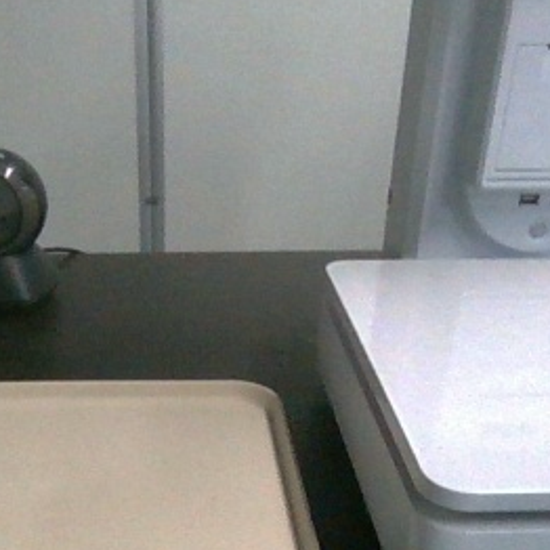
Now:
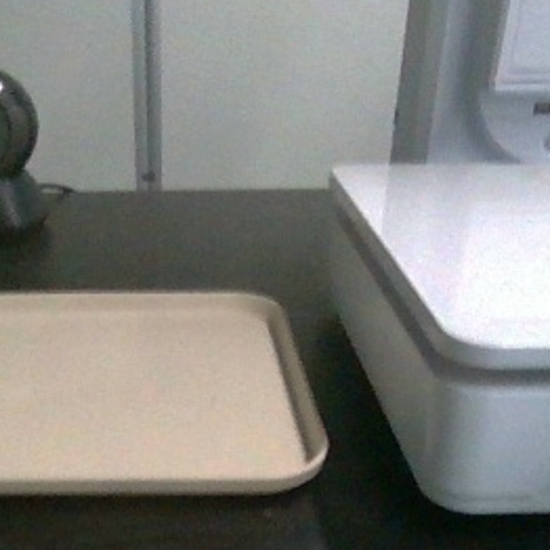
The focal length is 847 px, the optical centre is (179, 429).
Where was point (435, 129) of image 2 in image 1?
[426, 216]
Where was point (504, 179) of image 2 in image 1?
[490, 278]
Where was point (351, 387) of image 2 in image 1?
[343, 484]
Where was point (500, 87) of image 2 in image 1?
[487, 183]
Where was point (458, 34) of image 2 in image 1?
[447, 131]
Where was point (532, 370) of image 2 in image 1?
[503, 510]
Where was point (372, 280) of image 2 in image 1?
[362, 393]
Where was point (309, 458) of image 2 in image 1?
out of view
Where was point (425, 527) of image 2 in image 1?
out of view
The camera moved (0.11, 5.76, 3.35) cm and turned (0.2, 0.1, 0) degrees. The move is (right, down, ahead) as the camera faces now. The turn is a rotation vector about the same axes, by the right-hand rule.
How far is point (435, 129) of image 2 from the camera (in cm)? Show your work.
In image 1: (426, 216)
Lens distortion: small
Without the rotation = (426, 216) rotated by (-0.2, -0.1, 0) degrees = (424, 219)
Parallax in y = 219 - 129 = 90 px
Pixels from centre = 219 - 429 = -210 px
Depth = (focal length * move down - pixels from centre * move ahead) / parallax = (847 * 5.76 - (-210) * 3.35) / 90 = (4878.72 - (-703.5)) / 90 = 5582.22 / 90 = 62.0 cm
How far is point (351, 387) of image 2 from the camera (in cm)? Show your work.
In image 1: (343, 484)
Lens distortion: small
Without the rotation = (343, 484) rotated by (-0.2, -0.1, 0) degrees = (342, 487)
Parallax in y = 487 - 387 = 100 px
Pixels from centre = 487 - 429 = 58 px
Depth = (focal length * move down - pixels from centre * move ahead) / parallax = (847 * 5.76 - 58 * 3.35) / 100 = (4878.72 - 194.3) / 100 = 4684.42 / 100 = 46.8 cm
